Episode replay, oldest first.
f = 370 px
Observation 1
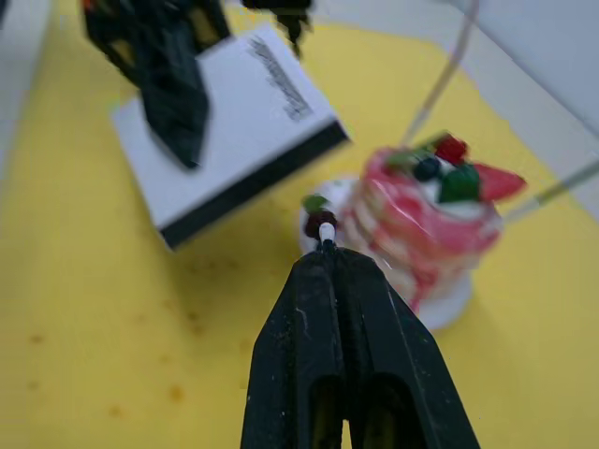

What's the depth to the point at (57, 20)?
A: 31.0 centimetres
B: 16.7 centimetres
A
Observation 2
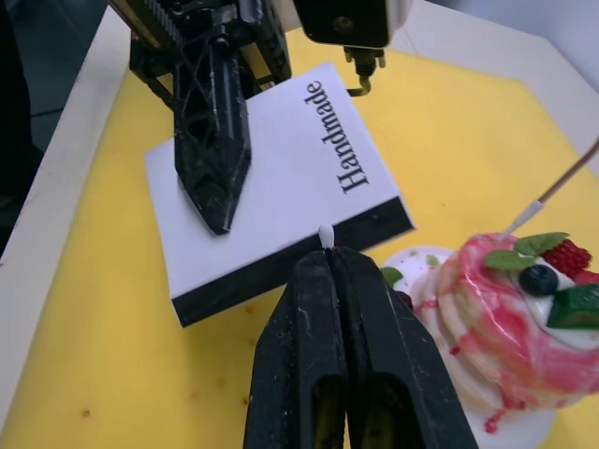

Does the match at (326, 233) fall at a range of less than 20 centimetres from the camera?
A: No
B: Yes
B
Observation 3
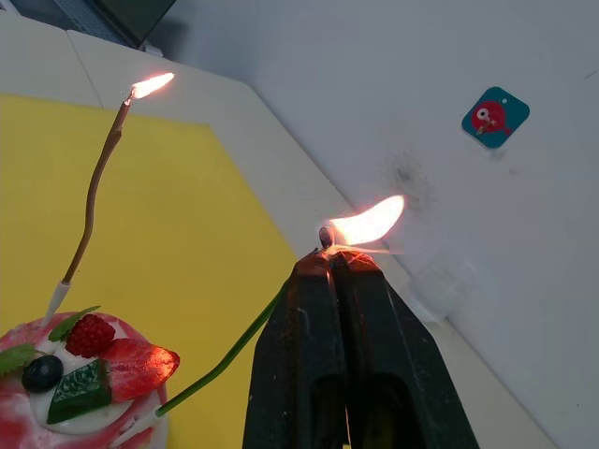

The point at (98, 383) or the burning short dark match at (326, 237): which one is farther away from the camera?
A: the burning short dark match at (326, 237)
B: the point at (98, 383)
B
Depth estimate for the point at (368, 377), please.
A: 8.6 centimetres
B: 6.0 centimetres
B
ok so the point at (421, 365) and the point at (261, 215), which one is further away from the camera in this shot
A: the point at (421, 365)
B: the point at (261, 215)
B
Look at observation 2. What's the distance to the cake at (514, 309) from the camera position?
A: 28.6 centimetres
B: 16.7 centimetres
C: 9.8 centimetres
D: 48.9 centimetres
B
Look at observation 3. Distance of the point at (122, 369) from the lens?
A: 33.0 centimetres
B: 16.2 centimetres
B
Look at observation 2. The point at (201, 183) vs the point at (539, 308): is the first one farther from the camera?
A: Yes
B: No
B
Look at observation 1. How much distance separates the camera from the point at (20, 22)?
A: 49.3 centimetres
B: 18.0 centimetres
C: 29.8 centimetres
C
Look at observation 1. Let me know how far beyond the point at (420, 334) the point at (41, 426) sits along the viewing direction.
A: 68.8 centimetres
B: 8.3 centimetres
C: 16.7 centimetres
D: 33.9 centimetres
B
